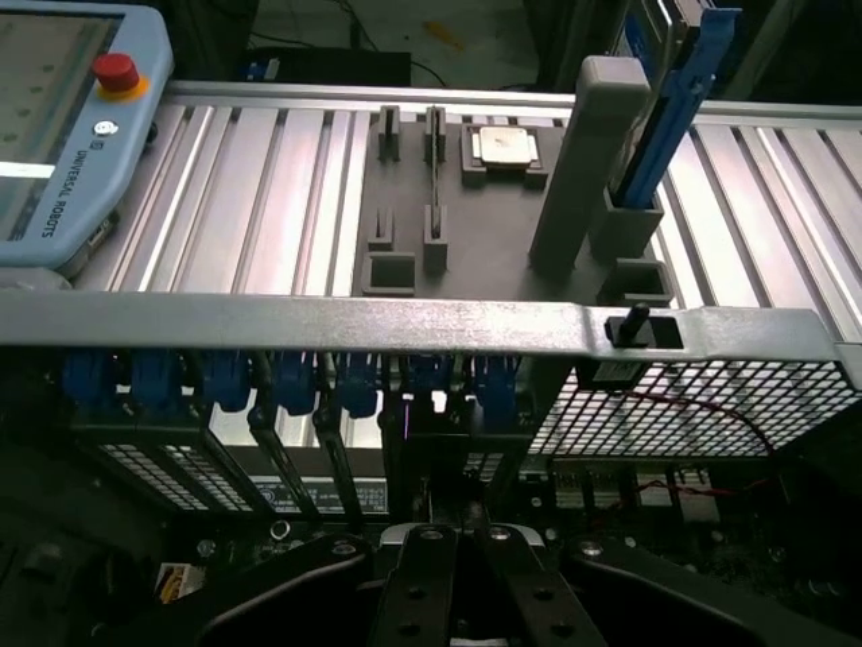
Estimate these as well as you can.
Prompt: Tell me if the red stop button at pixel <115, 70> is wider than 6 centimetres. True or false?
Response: False

